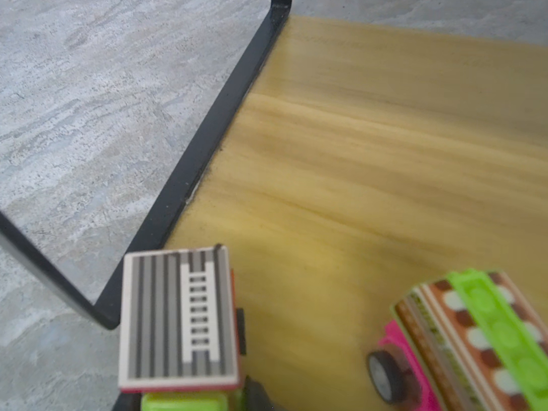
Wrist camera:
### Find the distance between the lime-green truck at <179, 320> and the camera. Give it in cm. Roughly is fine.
about 7 cm

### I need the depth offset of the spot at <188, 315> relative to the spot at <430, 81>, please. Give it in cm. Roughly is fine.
about -12 cm

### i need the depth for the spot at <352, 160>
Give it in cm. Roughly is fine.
about 16 cm

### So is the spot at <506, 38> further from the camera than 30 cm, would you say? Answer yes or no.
no

